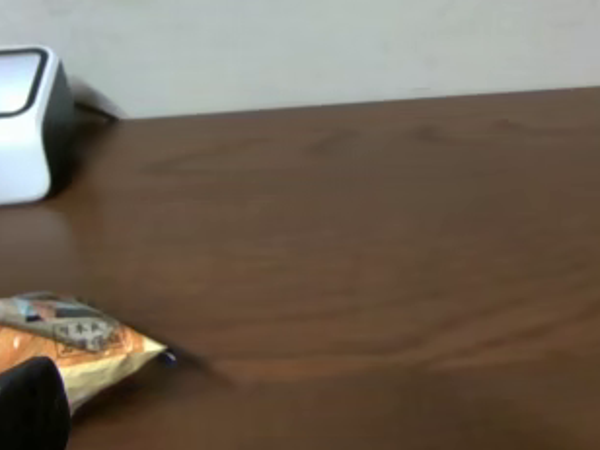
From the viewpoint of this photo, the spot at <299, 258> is 16.0 inches away.
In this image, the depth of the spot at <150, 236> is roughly 17.5 inches.
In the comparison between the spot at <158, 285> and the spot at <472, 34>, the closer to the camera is the spot at <158, 285>.
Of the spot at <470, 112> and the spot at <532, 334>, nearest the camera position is the spot at <532, 334>.
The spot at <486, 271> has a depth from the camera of 14.7 inches.
